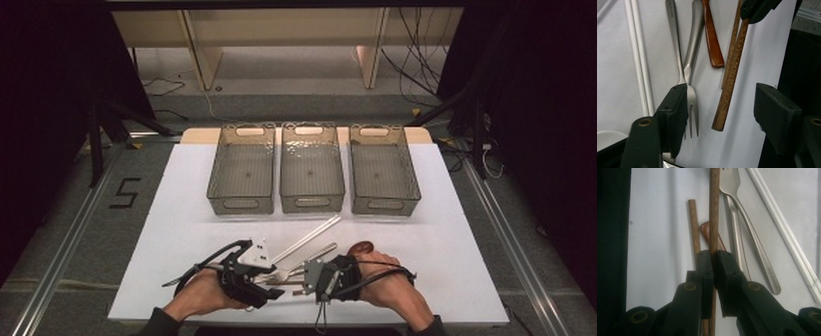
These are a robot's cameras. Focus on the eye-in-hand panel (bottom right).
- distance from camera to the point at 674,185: 15 centimeters
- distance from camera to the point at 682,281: 15 centimeters
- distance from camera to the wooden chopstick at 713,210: 9 centimeters
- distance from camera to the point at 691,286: 7 centimeters
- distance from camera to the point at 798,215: 20 centimeters
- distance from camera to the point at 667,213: 15 centimeters
